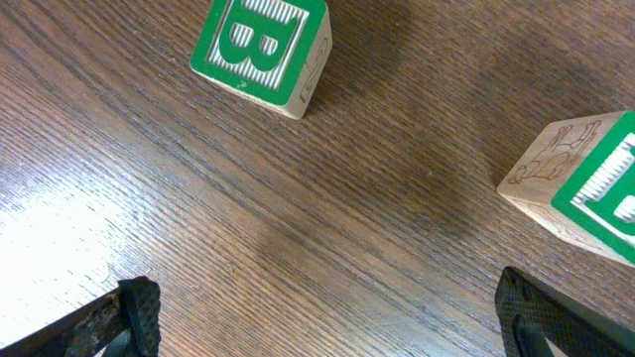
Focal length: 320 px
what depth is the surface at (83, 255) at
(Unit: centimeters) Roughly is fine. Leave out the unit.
13
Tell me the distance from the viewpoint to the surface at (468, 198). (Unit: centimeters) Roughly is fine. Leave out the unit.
11
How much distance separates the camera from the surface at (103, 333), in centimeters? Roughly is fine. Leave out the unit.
7
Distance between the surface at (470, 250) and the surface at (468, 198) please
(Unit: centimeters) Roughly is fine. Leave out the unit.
2
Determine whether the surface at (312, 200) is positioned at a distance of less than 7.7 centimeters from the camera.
no
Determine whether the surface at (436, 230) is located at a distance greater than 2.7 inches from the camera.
yes
